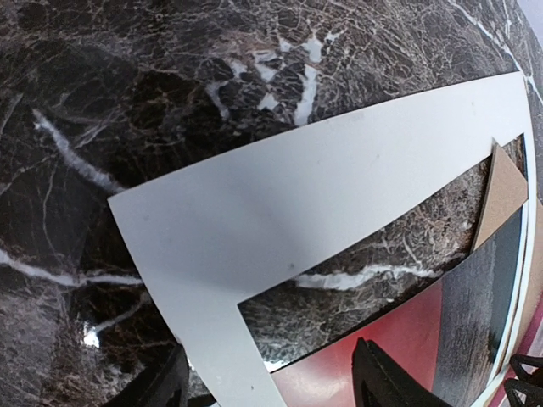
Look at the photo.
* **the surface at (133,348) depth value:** 8.8 cm
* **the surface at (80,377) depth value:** 8.1 cm
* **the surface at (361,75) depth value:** 10.6 cm
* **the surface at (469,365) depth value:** 18.8 cm
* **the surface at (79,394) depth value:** 8.1 cm
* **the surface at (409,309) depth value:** 13.5 cm
